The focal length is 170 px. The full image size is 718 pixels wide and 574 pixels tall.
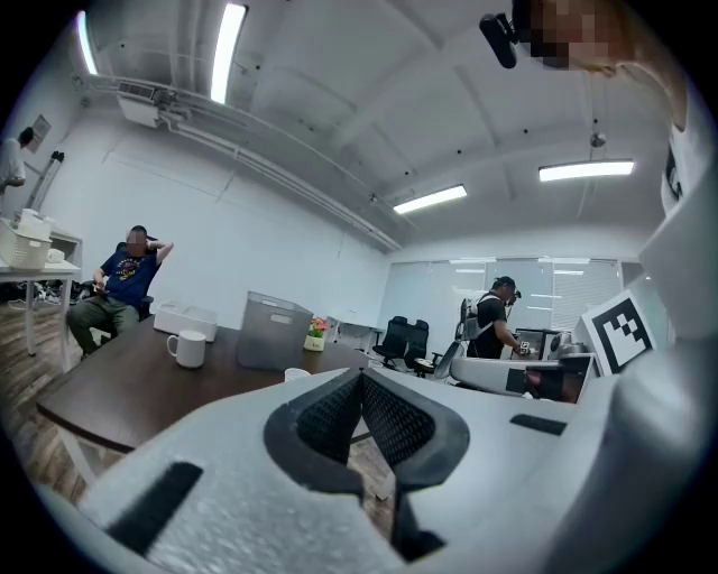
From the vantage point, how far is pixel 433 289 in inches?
120.73

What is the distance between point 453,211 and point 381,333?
3.049m

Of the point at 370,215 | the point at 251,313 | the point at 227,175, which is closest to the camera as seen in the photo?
the point at 251,313

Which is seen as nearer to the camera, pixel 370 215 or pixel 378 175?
pixel 378 175

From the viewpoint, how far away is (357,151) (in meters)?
2.621

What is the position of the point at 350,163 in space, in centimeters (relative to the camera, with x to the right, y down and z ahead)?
(-14.2, -241.9, 286.5)

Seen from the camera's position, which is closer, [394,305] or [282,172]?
[282,172]

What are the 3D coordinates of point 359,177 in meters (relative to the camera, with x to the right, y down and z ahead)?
(0.034, -2.199, 3.054)

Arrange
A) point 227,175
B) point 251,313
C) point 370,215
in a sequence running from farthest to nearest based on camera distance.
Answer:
point 370,215 → point 227,175 → point 251,313

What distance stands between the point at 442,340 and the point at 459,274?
3.976 ft

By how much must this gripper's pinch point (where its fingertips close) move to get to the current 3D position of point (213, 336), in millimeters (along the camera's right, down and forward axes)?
(-580, 148, 425)

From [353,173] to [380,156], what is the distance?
631mm

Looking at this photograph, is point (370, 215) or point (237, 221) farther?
point (370, 215)

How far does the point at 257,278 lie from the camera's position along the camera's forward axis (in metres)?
2.555

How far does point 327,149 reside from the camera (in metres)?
2.604

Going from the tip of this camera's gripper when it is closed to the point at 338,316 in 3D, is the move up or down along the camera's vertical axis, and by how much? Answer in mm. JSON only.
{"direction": "down", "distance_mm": 590}

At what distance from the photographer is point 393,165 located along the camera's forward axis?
2722mm

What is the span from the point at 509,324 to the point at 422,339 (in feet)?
4.642

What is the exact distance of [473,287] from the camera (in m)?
2.501

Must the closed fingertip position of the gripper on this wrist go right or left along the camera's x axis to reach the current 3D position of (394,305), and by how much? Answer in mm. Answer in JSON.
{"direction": "right", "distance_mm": 801}

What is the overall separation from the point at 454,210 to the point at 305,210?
3032 mm

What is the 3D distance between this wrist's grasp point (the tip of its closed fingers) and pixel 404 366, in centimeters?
325.9

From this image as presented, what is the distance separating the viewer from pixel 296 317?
552 millimetres

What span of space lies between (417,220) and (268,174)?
326.6cm

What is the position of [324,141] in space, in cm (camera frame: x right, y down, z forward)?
(-59.8, -262.6, 246.9)

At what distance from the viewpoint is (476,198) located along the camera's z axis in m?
2.624

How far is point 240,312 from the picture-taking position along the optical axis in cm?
241.4
